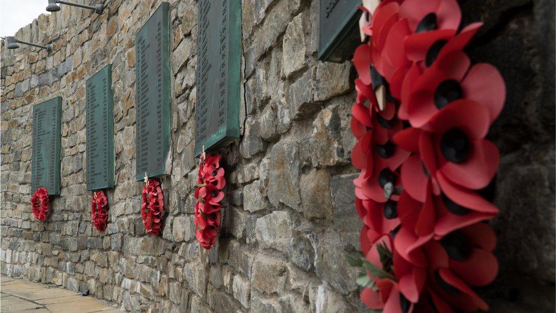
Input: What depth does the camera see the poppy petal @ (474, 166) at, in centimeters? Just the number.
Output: 63.8
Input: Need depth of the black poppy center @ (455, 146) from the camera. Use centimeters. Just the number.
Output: 64.8
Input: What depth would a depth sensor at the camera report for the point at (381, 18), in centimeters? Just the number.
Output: 70.7
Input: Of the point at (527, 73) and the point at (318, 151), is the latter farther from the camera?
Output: Yes
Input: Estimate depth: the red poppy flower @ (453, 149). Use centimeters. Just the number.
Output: 64.8
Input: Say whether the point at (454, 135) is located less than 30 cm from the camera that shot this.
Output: No
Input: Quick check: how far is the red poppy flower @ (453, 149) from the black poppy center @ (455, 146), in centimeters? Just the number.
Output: 0.3
